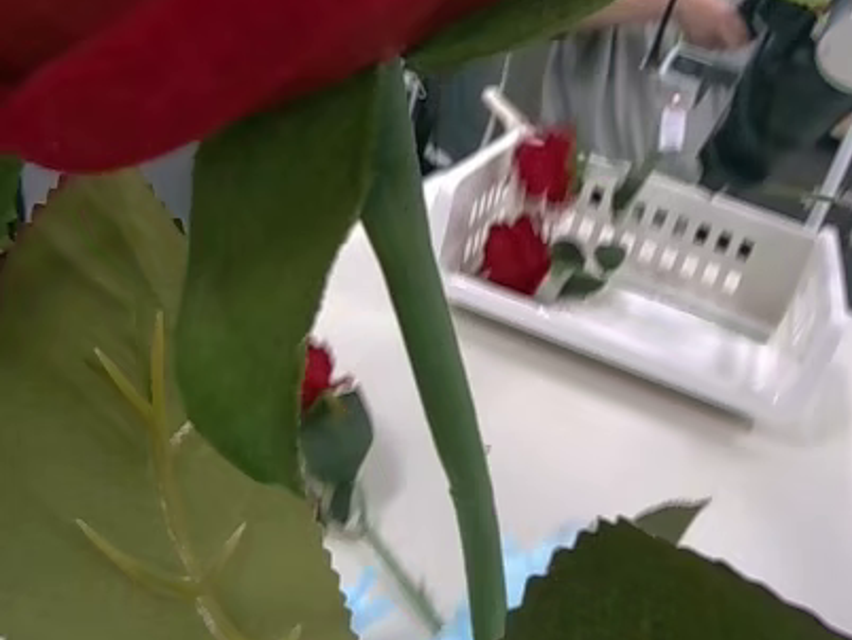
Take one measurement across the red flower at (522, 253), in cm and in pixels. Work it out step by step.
Real size ≈ 6.2 cm
Edge pixels: (487, 245), (551, 261)
Size in pixels = √((551 − 487)² + (261 − 245)²) = 66 px
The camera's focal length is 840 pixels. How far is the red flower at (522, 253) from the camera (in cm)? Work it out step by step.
Distance = focal length × real size ÷ size in pixels = 840 × 6.2 ÷ 66 = 78.9 cm
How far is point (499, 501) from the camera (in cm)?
56.4
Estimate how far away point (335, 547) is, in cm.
49.3
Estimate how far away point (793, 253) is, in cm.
89.4
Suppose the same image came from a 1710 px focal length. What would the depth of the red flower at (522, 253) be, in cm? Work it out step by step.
Distance = focal length × real size ÷ size in pixels = 1710 × 6.2 ÷ 66 = 160.6 cm
